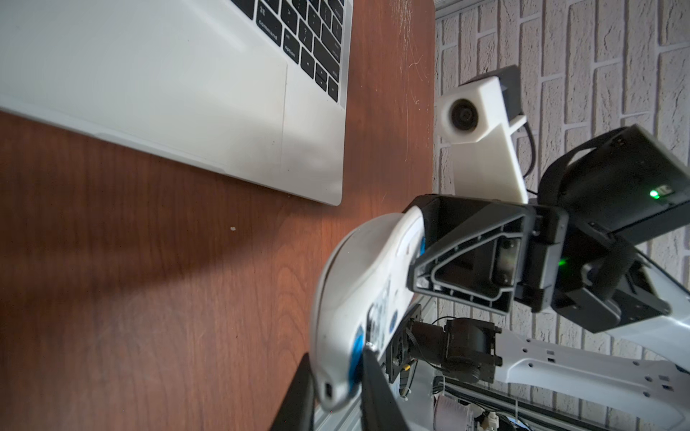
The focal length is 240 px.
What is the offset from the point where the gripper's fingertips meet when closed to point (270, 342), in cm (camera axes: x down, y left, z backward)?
(3.3, 5.1, -8.4)

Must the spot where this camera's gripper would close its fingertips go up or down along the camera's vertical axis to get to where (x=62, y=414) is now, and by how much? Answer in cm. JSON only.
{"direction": "down", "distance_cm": 1.8}

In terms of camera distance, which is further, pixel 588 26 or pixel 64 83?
pixel 588 26

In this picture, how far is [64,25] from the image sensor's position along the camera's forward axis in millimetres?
84

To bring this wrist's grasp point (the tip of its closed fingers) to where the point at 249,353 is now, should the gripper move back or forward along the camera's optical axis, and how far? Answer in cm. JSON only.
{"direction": "forward", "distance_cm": 6.8}

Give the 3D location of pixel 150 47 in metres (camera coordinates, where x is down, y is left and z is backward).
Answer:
(-0.071, 0.082, -0.105)

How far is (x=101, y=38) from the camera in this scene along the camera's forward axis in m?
0.092

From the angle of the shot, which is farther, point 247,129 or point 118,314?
point 247,129

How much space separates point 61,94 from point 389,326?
153mm

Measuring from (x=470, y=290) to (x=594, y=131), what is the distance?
2.204 ft

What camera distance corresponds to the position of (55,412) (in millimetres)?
90

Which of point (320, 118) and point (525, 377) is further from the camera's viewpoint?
point (525, 377)

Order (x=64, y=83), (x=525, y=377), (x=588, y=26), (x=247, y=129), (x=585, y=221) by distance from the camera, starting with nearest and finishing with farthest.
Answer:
(x=64, y=83), (x=247, y=129), (x=585, y=221), (x=525, y=377), (x=588, y=26)

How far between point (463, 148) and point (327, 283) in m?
0.154

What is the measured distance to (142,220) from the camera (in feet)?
0.362

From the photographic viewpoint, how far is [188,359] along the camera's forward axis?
0.130m

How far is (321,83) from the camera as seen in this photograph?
0.207 m

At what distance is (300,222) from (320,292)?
0.381 feet

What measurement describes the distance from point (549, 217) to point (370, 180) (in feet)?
0.628

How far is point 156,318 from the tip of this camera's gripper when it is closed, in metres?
0.091

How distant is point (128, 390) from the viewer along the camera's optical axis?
108mm

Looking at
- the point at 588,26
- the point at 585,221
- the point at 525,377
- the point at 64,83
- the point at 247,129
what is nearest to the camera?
the point at 64,83

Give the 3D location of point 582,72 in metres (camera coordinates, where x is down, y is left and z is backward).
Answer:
(-0.318, -0.549, -0.546)

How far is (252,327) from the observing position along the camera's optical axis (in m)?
0.165

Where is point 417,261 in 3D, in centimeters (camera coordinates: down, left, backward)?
(2.0, -4.3, -13.4)

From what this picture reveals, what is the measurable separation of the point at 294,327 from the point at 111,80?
0.179 metres

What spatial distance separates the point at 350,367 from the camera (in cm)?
8.1
